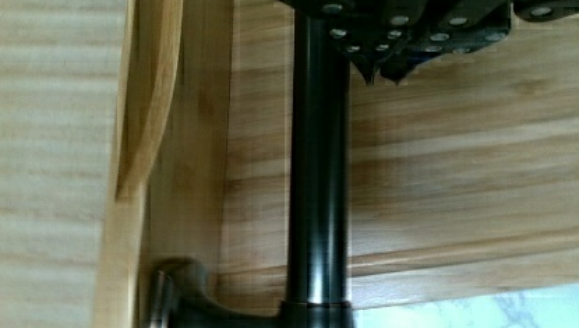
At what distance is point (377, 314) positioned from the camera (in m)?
0.205

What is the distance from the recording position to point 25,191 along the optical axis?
232mm

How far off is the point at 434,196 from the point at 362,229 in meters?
0.039

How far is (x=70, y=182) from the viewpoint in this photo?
0.753 ft

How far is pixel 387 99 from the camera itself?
0.725ft

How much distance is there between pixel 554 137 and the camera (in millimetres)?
208

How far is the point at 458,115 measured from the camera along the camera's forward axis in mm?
215

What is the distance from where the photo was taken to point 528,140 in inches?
8.24

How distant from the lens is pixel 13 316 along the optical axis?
0.224 meters

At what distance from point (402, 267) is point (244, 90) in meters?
0.120

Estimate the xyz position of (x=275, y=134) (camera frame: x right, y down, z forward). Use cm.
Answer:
(-0.7, -1.5, 22.2)

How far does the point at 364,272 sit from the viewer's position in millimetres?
208

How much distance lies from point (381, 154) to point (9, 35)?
8.48 inches

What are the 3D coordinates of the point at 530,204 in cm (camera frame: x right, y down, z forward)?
(11.5, 1.9, 20.5)

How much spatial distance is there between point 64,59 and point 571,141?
265 millimetres

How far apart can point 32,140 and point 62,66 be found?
43 millimetres

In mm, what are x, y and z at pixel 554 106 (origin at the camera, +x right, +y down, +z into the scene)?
(131, -28, 211)
